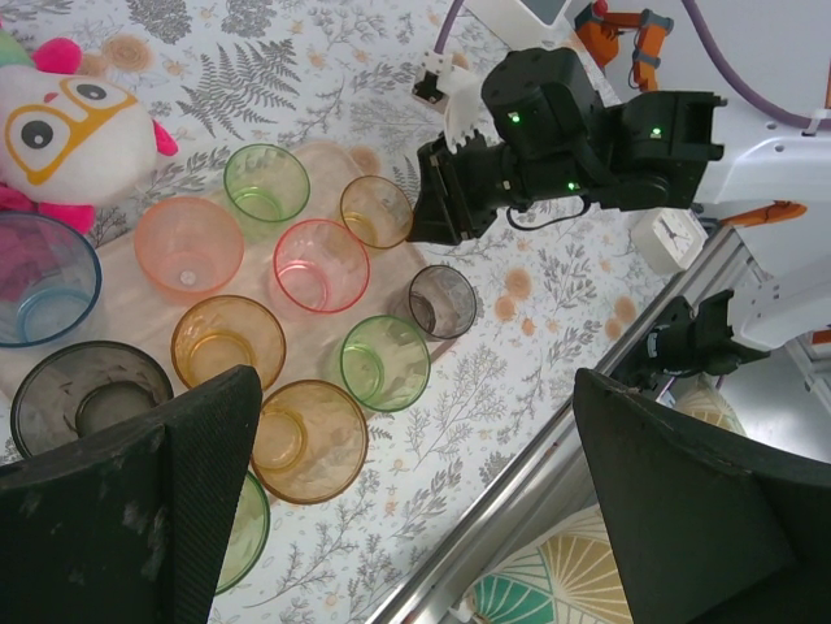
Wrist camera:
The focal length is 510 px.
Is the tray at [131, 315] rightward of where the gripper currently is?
No
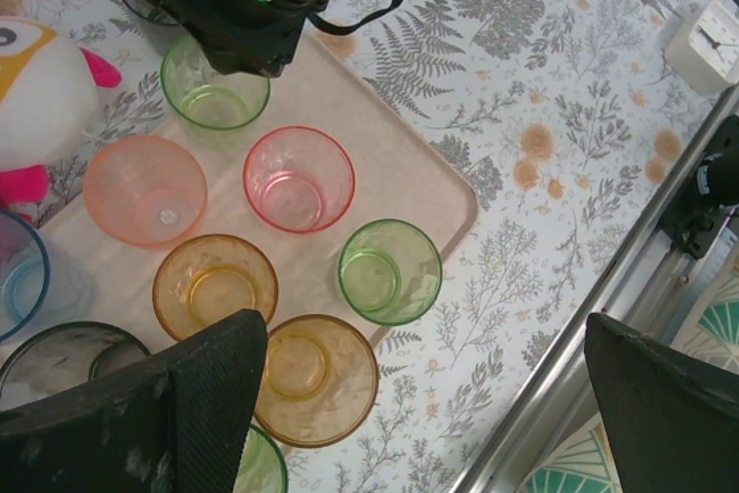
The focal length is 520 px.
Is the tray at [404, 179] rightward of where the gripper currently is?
No
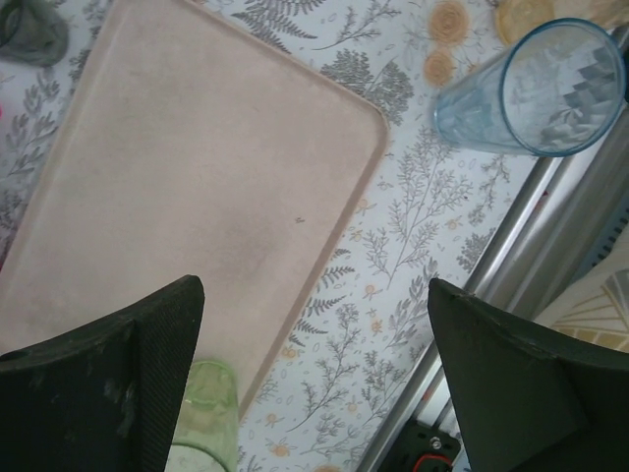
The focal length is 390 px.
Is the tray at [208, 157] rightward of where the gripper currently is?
No
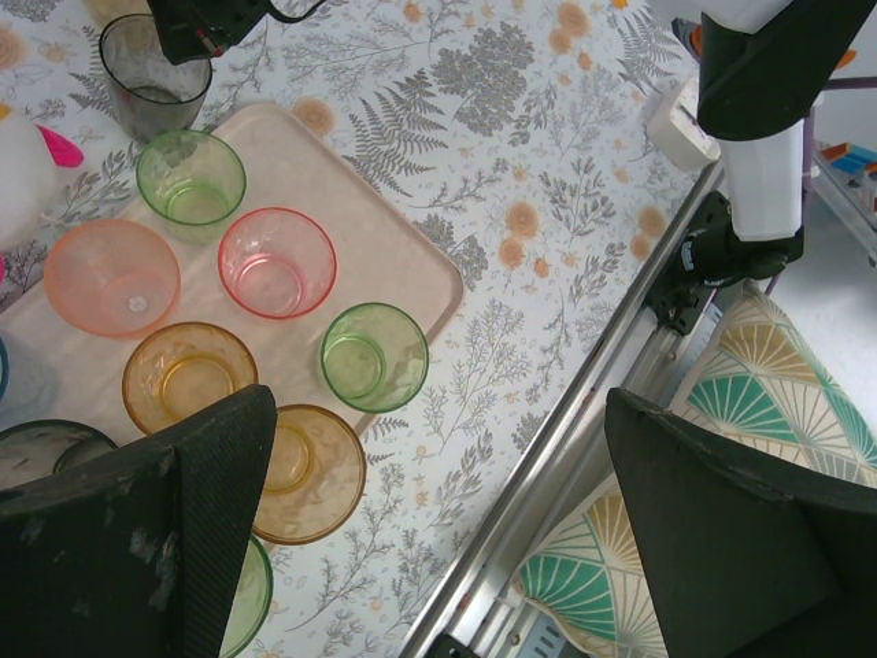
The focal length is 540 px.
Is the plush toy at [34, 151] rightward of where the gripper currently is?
No
